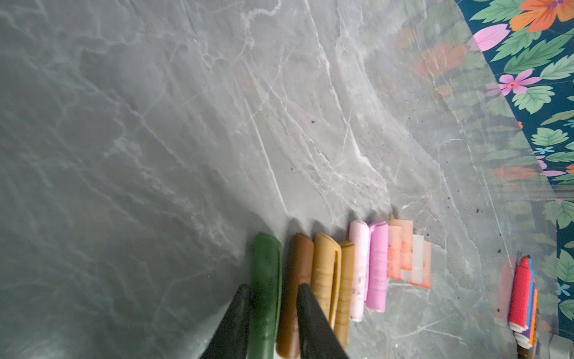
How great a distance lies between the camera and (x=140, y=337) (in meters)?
0.08

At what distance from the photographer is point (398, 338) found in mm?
167

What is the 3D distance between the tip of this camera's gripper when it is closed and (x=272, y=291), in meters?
0.003

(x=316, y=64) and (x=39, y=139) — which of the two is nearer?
(x=39, y=139)

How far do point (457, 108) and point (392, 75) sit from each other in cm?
14.2

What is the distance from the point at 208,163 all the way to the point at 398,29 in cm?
22.1

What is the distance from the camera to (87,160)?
0.250 feet

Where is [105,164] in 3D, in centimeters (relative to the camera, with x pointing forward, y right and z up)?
(7.9, -6.7, 0.6)

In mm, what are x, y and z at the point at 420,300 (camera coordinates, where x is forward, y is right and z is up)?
(187, 136, -104)

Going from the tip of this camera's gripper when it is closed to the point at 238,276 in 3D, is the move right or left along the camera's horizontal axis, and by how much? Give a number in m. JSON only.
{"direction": "left", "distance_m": 0.018}

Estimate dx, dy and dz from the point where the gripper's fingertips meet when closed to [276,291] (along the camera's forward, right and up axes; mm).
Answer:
(5, 1, 0)

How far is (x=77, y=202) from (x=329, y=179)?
12.7 cm

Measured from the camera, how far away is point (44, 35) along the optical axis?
72mm

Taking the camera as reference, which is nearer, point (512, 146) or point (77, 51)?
point (77, 51)

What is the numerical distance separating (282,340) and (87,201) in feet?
0.28

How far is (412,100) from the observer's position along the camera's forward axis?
20.0 centimetres

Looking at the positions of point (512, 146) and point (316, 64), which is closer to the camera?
point (316, 64)

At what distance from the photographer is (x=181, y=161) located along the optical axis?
0.09 meters

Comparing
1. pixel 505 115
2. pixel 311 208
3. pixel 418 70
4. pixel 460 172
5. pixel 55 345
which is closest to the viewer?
pixel 55 345

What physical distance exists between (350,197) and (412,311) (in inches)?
4.87

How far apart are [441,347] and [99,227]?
11.79 inches

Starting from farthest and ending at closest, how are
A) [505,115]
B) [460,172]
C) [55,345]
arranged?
[505,115], [460,172], [55,345]

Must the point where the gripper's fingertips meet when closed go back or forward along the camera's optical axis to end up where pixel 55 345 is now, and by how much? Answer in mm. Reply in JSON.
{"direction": "back", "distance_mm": 25}

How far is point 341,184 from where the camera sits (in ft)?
0.47

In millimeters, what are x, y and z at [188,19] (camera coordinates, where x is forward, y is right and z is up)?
(97, -42, 74)

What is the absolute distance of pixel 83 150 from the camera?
76mm

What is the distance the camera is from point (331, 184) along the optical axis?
13.8 cm
